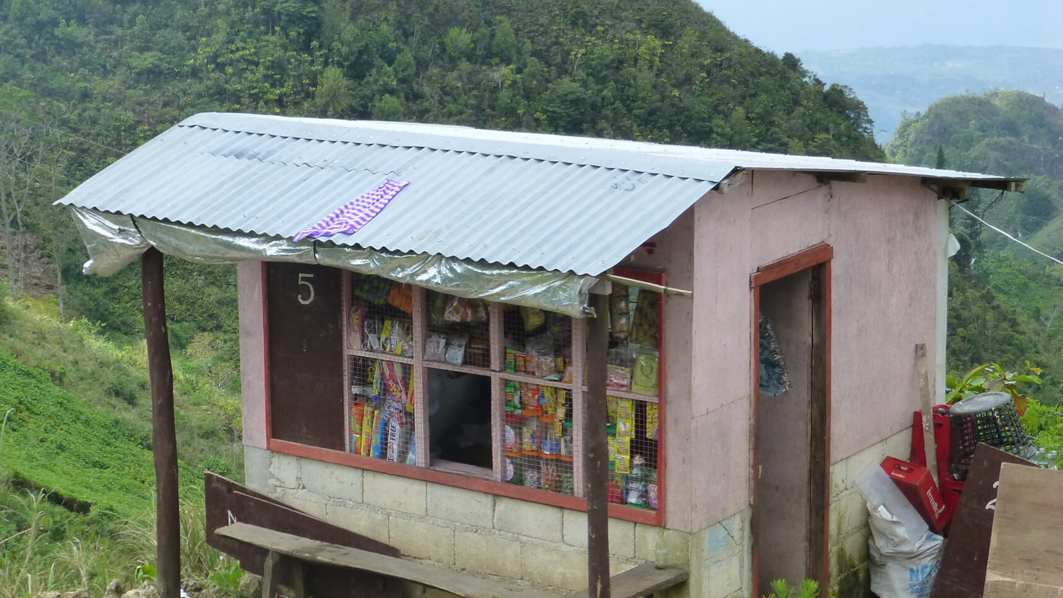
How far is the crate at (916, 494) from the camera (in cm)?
1450.0
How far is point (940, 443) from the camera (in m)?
14.680
